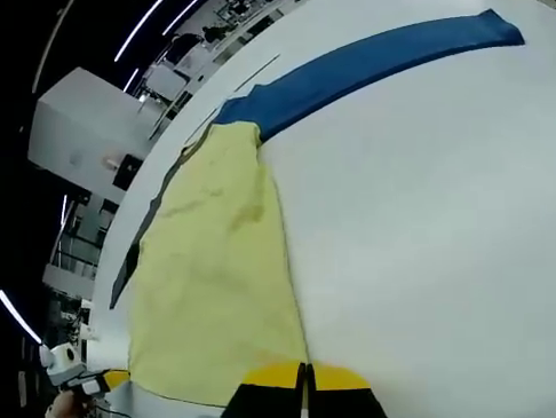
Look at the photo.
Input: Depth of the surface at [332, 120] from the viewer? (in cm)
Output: 18.8
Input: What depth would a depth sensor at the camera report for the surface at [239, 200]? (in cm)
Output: 21.9
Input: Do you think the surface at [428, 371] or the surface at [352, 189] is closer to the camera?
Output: surface at [428, 371]
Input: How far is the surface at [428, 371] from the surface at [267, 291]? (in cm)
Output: 10.7
